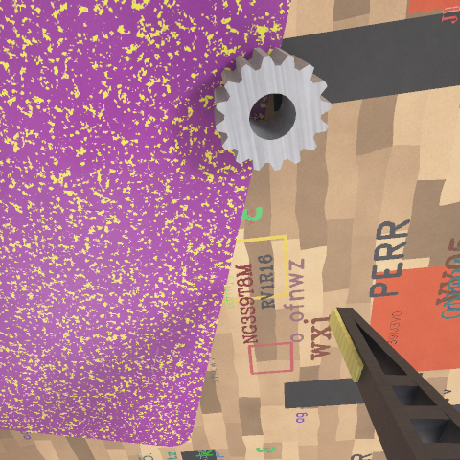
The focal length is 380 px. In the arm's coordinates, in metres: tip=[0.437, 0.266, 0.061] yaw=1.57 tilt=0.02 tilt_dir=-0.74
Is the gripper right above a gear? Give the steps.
Gear: pixel (279, 127)
Going straight down, the gripper lands at: (170, 228)
Gap right in the picture ≈ 0.036 m
Gap up in the picture ≈ 0.045 m
Picture right, in the arm's axes = (cos(yaw), sin(yaw)) = (cos(1.57), sin(1.57)) = (0.001, 1.000)
Picture up, in the arm's axes = (-sin(yaw), cos(yaw)) = (-1.000, 0.001)
Move = gap right · picture right + gap up · picture up = 0.036 · (0.001, 1.000) + 0.045 · (-1.000, 0.001) = (-0.045, 0.036) m
Target = tip + move = (0.437, 0.266) + (-0.045, 0.036) = (0.392, 0.302) m
Distance to move = √((-0.045)² + 0.036²) = 0.058 m
Lined up (within 0.02 m)? 0.058 ≥ 0.02, so no
